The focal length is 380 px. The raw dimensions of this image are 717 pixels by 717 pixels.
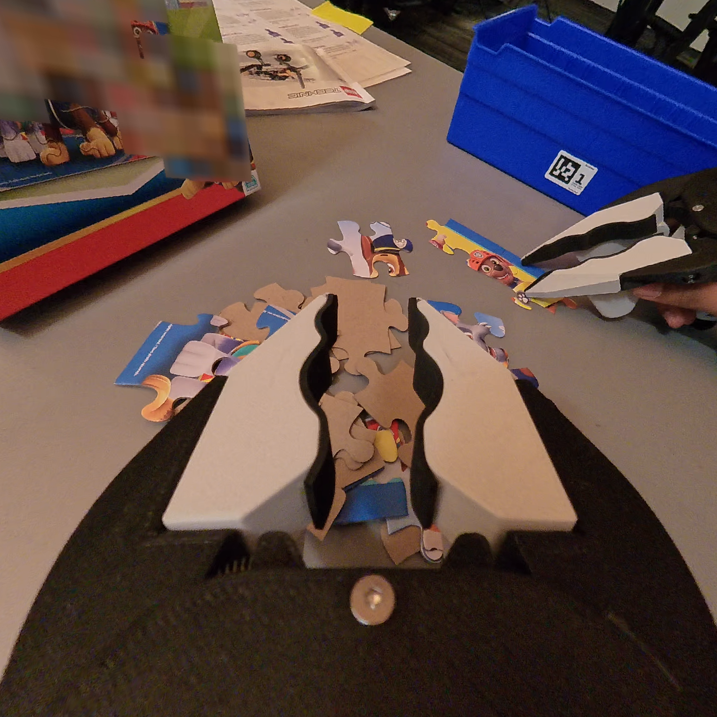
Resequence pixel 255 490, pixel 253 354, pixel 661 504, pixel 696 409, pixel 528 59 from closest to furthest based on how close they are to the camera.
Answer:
pixel 255 490
pixel 253 354
pixel 661 504
pixel 696 409
pixel 528 59

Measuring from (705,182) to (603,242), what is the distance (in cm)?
6.7

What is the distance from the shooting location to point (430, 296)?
27.2cm

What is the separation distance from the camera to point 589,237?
27.6cm

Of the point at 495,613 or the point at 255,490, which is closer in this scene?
the point at 495,613

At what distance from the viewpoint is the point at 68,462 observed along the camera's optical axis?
17.5cm

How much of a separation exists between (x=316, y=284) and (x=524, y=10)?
1.412ft

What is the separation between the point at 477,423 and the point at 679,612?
4.1 cm

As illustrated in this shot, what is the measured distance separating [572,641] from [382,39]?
2.330 ft

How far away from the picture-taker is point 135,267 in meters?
0.236

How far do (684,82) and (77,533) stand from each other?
0.640 metres

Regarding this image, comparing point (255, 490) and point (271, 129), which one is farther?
point (271, 129)

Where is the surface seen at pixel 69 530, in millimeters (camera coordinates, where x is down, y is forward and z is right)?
(67, 162, -114)

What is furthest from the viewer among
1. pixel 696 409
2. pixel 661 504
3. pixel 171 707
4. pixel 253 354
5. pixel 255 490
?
pixel 696 409

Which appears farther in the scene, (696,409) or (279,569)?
(696,409)

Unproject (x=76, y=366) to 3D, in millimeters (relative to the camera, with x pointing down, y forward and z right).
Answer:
(2, 198, -139)

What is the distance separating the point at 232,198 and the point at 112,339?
122mm

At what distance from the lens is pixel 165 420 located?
18.7cm

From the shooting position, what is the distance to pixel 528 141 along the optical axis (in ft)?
1.175

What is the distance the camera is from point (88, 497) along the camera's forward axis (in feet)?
0.555

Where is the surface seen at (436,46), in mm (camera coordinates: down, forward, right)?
(-2278, 2609, 575)

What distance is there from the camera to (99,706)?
1.77 inches

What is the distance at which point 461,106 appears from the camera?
1.216 ft
